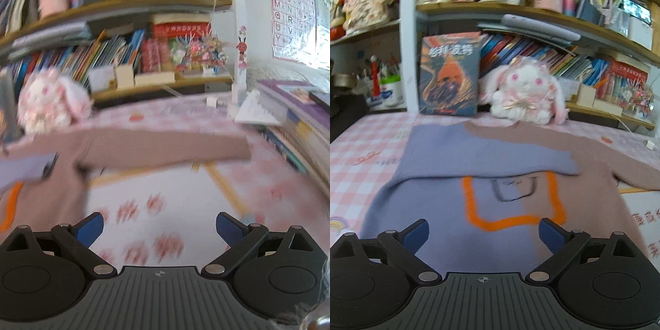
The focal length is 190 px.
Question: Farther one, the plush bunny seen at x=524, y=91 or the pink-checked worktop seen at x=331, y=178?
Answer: The plush bunny.

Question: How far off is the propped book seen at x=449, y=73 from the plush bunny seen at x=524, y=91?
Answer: 20.0 centimetres.

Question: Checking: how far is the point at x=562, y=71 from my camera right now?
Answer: 55.4 centimetres.

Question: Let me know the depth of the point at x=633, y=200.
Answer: 27.8 centimetres.

